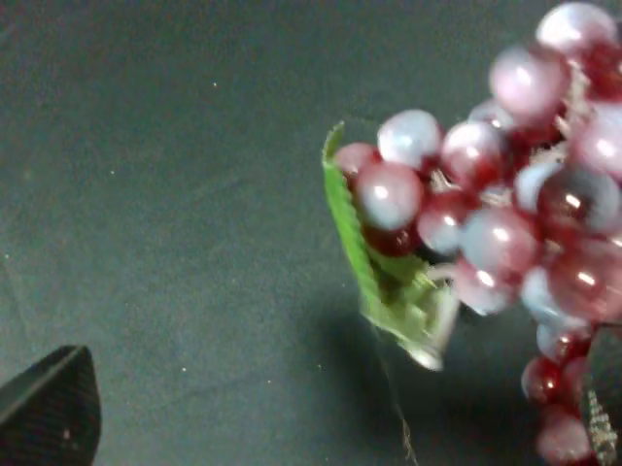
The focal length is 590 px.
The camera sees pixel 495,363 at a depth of 21.8 cm.
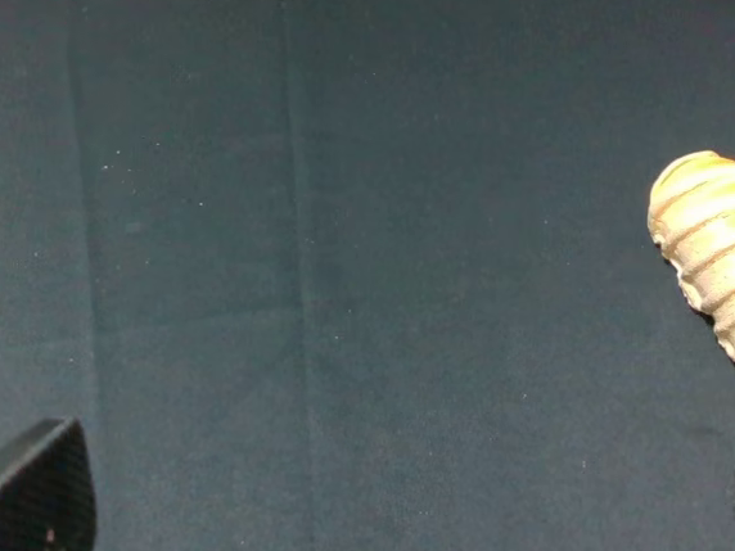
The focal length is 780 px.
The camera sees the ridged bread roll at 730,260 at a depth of 37.1 cm.
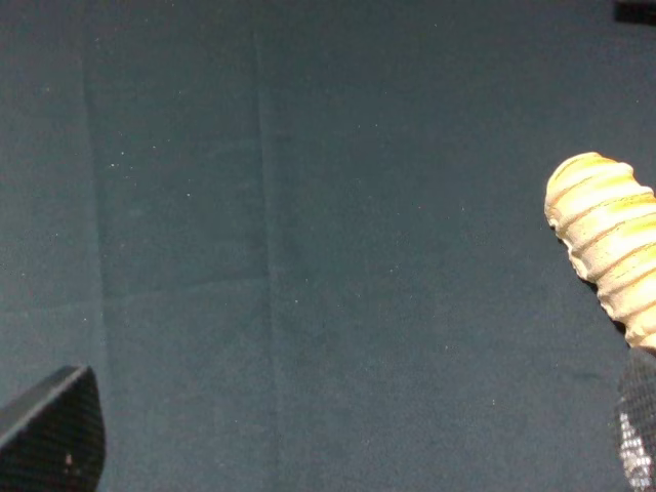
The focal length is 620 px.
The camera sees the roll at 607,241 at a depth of 37.4 cm.
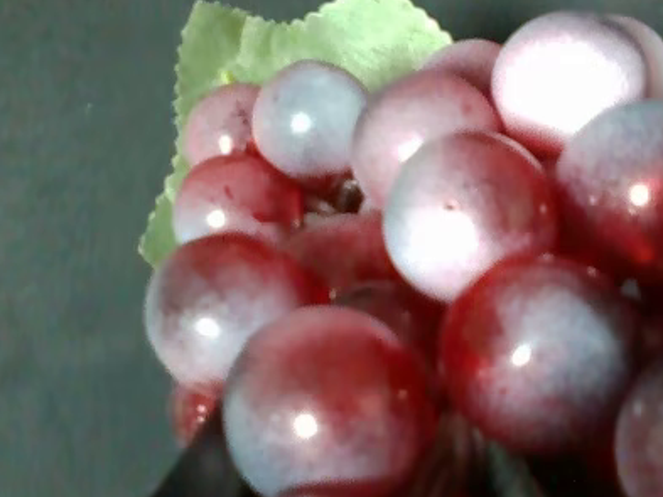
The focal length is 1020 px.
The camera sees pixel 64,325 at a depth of 29.6 cm.
